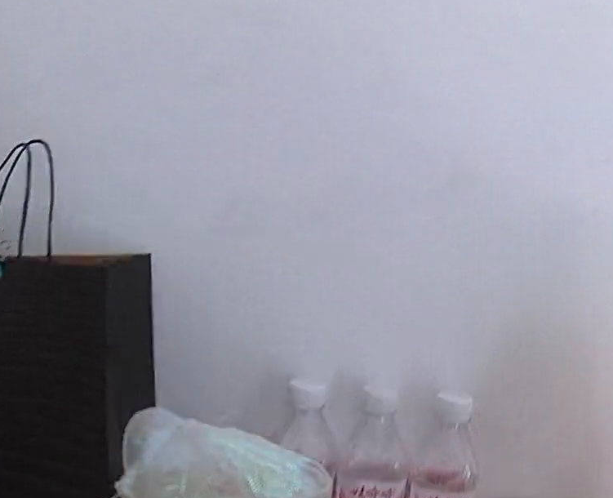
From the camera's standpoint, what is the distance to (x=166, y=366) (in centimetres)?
54.7

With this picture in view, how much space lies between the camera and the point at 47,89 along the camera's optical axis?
1.788 ft

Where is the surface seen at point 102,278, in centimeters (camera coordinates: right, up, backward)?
(-14.9, -1.9, -42.9)

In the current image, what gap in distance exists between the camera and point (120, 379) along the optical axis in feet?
1.499

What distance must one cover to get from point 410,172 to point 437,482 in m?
0.265

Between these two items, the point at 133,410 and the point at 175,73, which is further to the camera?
the point at 175,73

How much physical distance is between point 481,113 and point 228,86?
0.726ft

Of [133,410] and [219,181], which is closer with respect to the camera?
[133,410]

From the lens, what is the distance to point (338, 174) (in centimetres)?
52.6

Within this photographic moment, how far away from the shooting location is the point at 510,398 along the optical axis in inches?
20.46

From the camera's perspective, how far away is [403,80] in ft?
1.695

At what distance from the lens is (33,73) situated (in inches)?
21.48

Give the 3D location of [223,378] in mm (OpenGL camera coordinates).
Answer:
(-76, -118, -543)

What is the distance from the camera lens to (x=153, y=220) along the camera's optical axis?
54.1cm

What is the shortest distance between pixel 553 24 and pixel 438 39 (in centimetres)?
11.1

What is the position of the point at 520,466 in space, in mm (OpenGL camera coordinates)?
(207, -194, -521)

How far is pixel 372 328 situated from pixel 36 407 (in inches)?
11.57

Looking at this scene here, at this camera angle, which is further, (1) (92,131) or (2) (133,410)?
(1) (92,131)

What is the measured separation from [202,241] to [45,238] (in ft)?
0.509

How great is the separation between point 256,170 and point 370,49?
0.489 ft

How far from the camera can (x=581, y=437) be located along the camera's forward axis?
0.515 metres
